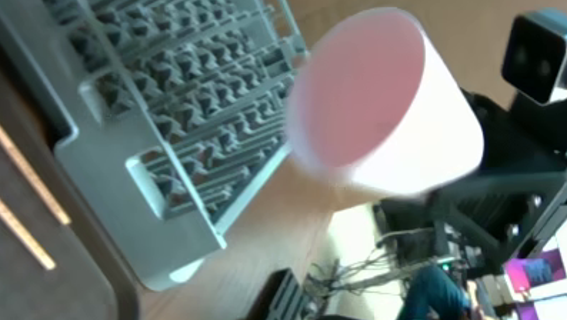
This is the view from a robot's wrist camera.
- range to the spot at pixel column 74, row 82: 0.410 m
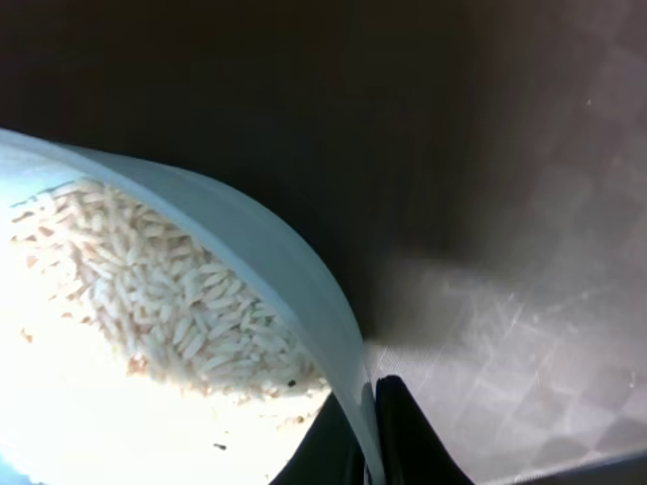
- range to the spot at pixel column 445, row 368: 0.105 m
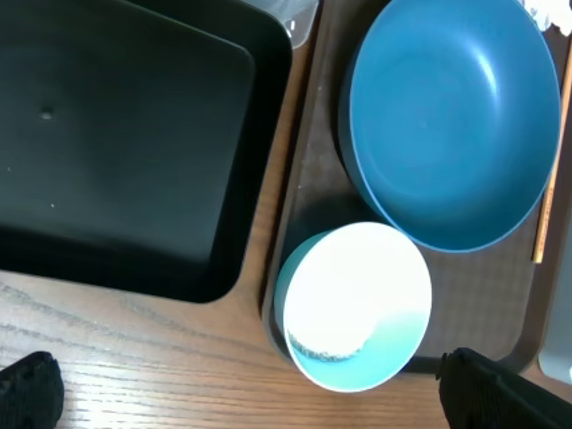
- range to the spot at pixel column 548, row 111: 0.370 m
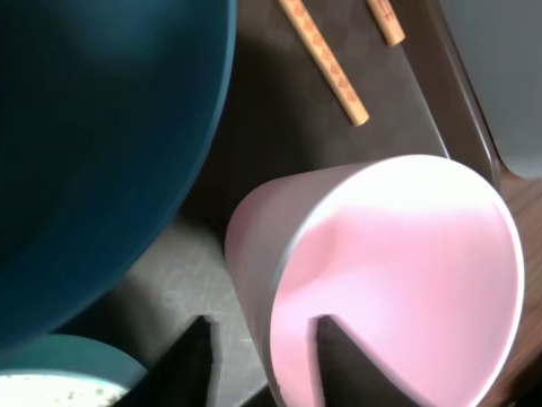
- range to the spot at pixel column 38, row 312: 0.092 m
